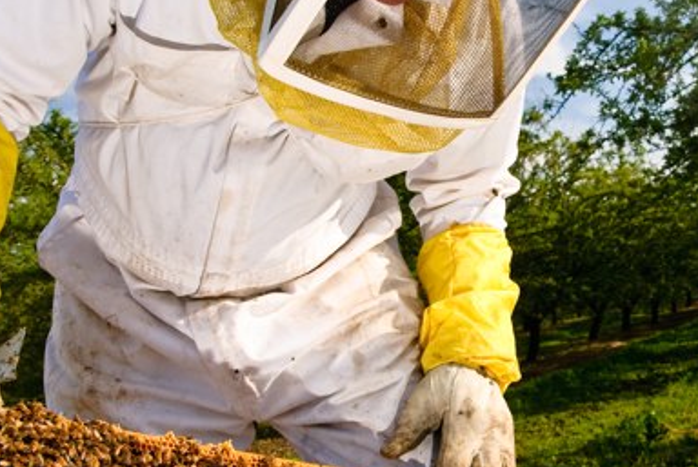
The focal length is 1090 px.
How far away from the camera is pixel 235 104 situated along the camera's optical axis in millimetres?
2378

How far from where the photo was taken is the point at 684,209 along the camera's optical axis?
1795 centimetres

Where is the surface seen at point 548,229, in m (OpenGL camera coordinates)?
(3.49, 0.06, -18.72)

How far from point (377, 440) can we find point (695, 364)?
14.1 m

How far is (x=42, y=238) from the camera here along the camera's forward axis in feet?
8.61

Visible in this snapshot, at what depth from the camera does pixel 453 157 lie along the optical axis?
8.67 feet

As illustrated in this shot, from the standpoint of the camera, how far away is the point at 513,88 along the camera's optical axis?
2.35 metres

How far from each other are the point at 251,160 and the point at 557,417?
10530 mm

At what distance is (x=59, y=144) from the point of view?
533 inches

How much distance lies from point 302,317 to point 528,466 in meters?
7.09

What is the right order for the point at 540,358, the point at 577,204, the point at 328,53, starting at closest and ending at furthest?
the point at 328,53 < the point at 577,204 < the point at 540,358

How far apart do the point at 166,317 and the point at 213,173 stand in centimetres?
33

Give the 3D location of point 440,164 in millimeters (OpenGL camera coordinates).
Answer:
(228, 170, -2659)

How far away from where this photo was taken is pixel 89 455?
205cm

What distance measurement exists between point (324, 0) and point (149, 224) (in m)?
0.69

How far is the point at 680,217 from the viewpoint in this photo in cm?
1974

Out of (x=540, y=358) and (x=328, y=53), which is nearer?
(x=328, y=53)

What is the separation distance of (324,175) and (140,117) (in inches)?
16.2

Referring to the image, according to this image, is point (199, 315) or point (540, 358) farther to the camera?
point (540, 358)

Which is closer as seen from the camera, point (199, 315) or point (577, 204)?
point (199, 315)

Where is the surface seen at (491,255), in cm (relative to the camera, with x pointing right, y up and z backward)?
(34, -5, -256)

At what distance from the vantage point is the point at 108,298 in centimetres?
251

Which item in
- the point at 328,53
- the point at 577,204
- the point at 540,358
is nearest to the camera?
the point at 328,53
